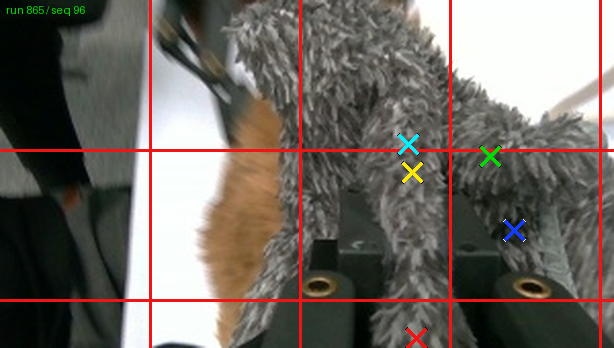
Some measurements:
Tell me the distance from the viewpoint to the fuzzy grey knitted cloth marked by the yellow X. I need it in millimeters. 87mm
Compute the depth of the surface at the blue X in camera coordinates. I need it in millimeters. 101mm
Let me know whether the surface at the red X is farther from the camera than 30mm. yes
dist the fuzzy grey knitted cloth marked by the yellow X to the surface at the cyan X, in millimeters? 7mm
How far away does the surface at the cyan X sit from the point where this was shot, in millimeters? 91mm
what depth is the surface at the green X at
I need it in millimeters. 98mm
